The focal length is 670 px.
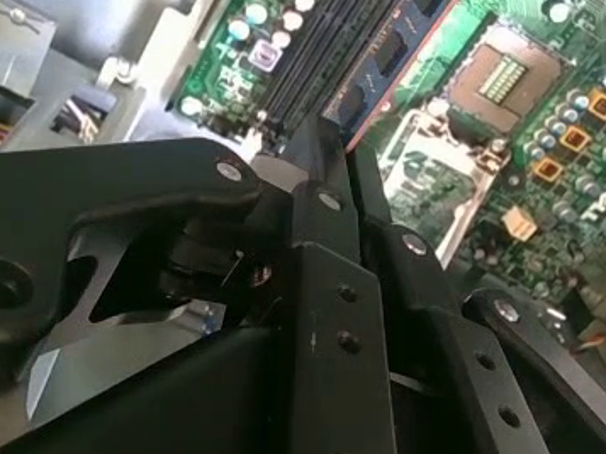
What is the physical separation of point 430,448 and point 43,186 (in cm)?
5.7

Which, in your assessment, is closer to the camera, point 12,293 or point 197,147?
point 12,293

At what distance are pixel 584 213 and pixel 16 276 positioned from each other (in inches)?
12.09

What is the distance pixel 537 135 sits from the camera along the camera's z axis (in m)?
0.303

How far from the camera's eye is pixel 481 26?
0.902ft

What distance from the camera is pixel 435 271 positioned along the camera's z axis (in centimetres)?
11.8

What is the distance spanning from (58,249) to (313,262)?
3.5 cm

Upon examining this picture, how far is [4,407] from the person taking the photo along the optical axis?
0.069 meters

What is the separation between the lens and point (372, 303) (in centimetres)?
9.3

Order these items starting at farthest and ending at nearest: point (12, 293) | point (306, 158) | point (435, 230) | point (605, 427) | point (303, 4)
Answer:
point (435, 230)
point (303, 4)
point (306, 158)
point (605, 427)
point (12, 293)

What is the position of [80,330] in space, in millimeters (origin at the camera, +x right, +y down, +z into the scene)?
(-31, 15, 96)

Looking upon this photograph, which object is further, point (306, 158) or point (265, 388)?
point (306, 158)

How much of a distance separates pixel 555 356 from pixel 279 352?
0.050 meters

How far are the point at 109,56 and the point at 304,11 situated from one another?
92mm

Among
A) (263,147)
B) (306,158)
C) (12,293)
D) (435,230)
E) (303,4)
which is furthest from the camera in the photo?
(435,230)

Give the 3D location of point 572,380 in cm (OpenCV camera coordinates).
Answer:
(4.1, 2.3, 10.4)

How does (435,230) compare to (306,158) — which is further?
(435,230)

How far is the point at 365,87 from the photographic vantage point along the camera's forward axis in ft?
0.528

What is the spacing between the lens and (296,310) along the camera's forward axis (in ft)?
0.281

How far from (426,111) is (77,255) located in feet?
0.750

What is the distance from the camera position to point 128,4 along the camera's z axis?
28.0cm

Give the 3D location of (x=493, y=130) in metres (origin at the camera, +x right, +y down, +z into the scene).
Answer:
(0.086, -0.044, 0.299)

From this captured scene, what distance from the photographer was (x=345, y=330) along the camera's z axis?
0.085 metres
